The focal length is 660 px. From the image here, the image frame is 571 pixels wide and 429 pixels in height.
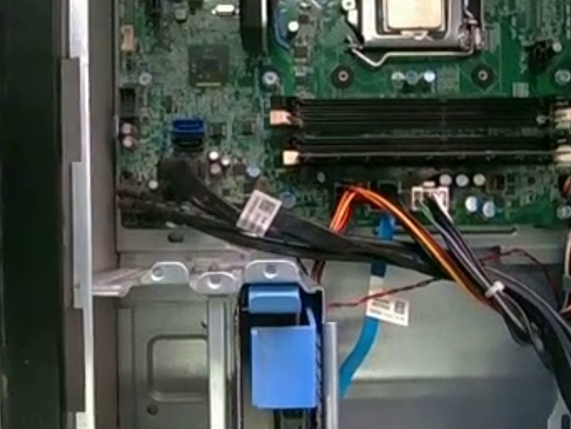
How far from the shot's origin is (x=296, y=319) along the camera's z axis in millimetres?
217

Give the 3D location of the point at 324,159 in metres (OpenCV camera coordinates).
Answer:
(0.020, -0.028, 0.339)

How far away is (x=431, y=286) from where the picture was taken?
0.373 meters

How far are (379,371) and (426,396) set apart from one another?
3.0 cm

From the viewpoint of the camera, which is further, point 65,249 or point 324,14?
point 324,14

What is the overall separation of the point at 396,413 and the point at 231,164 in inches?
6.54

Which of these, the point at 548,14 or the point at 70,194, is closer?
the point at 70,194

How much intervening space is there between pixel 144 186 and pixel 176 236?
3.4 centimetres

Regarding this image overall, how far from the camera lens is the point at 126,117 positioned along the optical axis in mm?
338

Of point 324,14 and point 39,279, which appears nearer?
point 39,279

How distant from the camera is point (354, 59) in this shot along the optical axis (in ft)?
1.166

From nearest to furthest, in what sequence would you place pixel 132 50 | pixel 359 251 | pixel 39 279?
pixel 39 279, pixel 359 251, pixel 132 50

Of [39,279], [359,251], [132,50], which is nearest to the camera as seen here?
[39,279]

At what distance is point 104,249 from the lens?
306mm

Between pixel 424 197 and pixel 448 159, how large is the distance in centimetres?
3.0

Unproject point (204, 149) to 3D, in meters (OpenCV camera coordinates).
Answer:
(-0.043, -0.034, 0.348)

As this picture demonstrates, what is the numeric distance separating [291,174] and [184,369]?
12.2 centimetres

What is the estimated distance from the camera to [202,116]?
1.147ft

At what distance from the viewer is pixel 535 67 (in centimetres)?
35.5

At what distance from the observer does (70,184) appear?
7.79 inches

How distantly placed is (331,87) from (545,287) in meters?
0.159

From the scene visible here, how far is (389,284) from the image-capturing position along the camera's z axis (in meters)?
0.315

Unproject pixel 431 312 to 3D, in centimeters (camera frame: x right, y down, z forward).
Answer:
(8.2, 5.5, 37.4)
